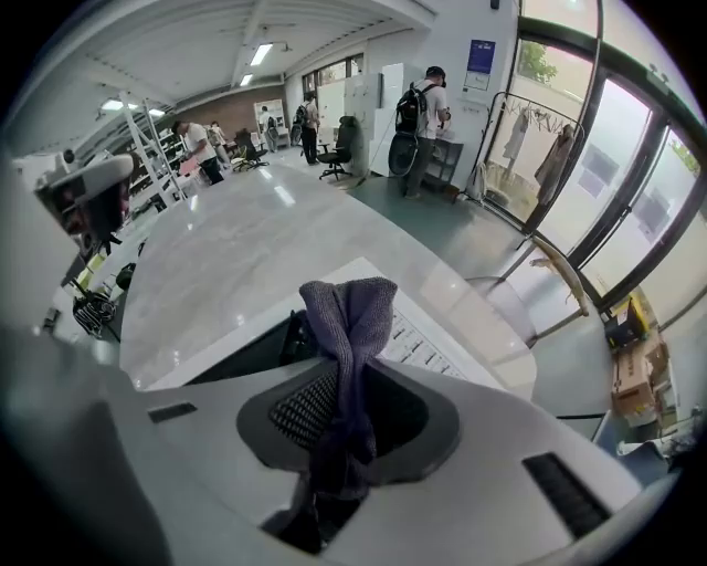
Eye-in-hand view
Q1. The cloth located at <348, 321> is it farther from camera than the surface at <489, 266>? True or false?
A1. False.

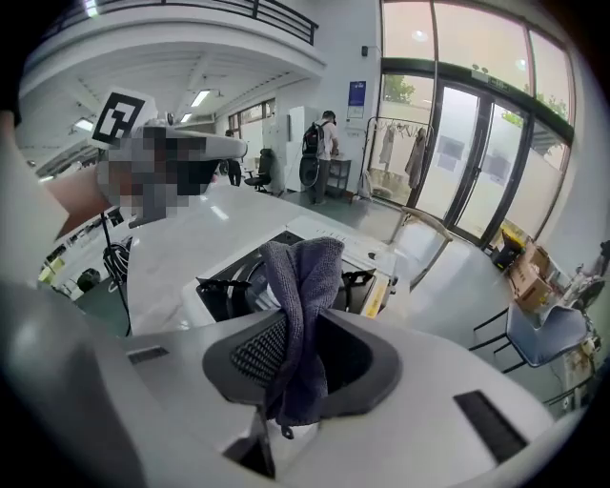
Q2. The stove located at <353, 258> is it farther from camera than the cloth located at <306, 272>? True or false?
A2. True.

